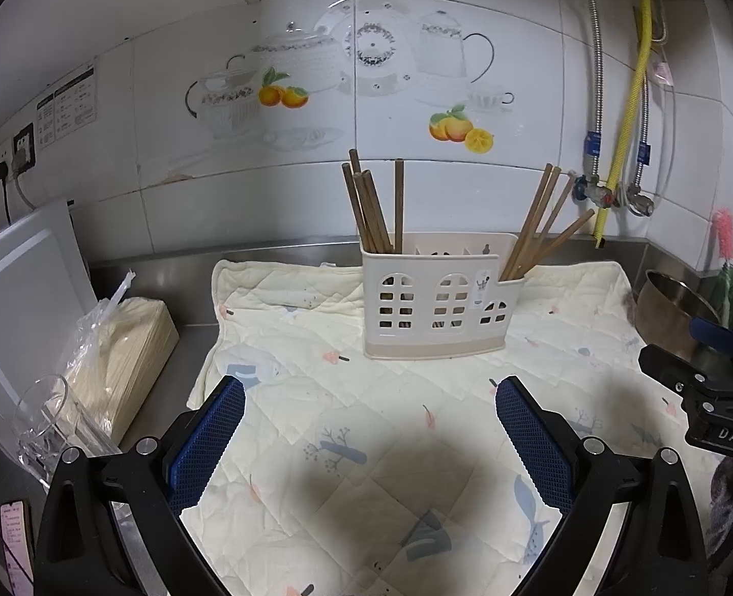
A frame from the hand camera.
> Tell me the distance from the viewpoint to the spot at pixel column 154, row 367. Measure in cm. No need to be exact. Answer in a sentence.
From the look of it, the spot at pixel column 154, row 367 is 35 cm from the camera.
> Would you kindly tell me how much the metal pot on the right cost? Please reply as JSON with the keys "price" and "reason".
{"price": null, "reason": "I can't tell what the pot cost from a photo."}
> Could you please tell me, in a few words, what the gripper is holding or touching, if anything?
Nothing; its jaws are open and empty.
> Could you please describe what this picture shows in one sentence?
A gripper's two blue-padded jaws reach over a pale quilted mat on a kitchen counter, where a cream plastic holder with brown chopsticks stands in front of a white tiled wall decorated with fruit and teapots.
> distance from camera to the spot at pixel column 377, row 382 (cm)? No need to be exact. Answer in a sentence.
In camera coordinates, the spot at pixel column 377, row 382 has a depth of 35 cm.
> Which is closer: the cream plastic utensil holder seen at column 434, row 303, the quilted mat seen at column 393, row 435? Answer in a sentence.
Of the cream plastic utensil holder seen at column 434, row 303 and the quilted mat seen at column 393, row 435, the camera is closer to the quilted mat.
